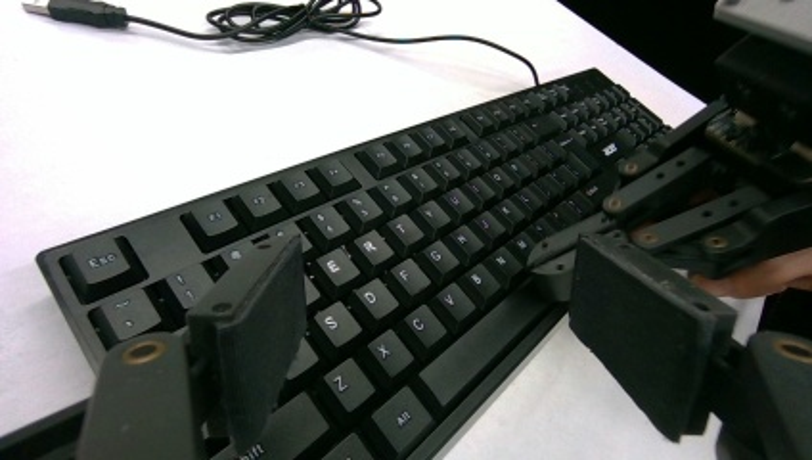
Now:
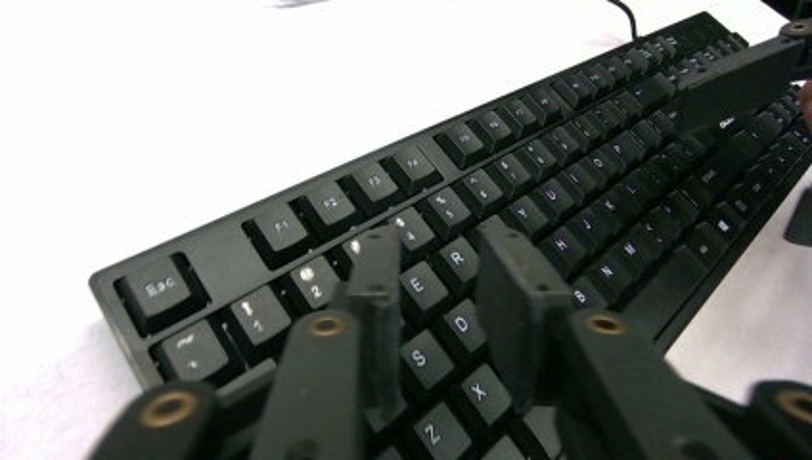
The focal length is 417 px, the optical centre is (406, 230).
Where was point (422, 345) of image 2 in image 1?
[334, 313]
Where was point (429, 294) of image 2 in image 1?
[344, 273]
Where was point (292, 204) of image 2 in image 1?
[226, 201]
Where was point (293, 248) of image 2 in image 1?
[225, 234]
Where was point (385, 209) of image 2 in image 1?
[309, 208]
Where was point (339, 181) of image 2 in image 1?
[269, 185]
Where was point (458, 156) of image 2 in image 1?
[374, 168]
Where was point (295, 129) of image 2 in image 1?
[235, 149]
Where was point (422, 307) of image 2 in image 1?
[336, 283]
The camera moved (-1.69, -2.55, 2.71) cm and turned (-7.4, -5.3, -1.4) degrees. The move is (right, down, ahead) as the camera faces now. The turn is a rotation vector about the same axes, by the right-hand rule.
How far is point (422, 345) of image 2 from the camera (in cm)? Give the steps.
Same point in image 1: (334, 313)
Lens distortion: small
Corrected for the turn = (334, 313) rotated by (7.4, 5.3, 1.4) degrees = (373, 256)
Parallax in y = 256 - 345 = -89 px
Pixels from centre = 256 - 230 = 26 px
Depth = (focal length * move down - pixels from centre * move ahead) / parallax = (417 * (-2.55) - 26 * 2.71) / (-89) = (-1063.35 - 70.46) / (-89) = -1133.81 / (-89) = 12.7 cm
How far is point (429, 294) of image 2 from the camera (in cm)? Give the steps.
Same point in image 1: (344, 273)
Lens distortion: small
Corrected for the turn = (344, 273) rotated by (7.4, 5.3, 1.4) degrees = (383, 218)
Parallax in y = 218 - 294 = -76 px
Pixels from centre = 218 - 230 = -12 px
Depth = (focal length * move down - pixels from centre * move ahead) / parallax = (417 * (-2.55) - (-12) * 2.71) / (-76) = (-1063.35 - (-32.52)) / (-76) = -1030.83 / (-76) = 13.6 cm
